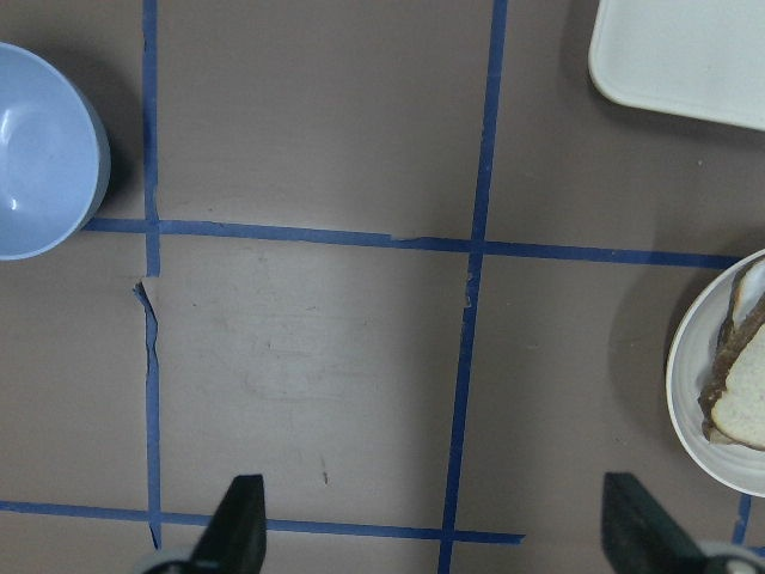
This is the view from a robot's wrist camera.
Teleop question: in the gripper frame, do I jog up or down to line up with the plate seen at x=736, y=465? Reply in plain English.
In the gripper's own frame, pointing straight at the plate seen at x=736, y=465 requires the gripper to move down.

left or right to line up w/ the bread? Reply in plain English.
Aligning the TCP with the bread requires a shift to the right.

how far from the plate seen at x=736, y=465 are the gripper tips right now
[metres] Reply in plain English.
The gap between the jaw tips and the plate seen at x=736, y=465 is about 0.385 meters.

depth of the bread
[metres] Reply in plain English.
The depth of the bread is 0.396 meters.

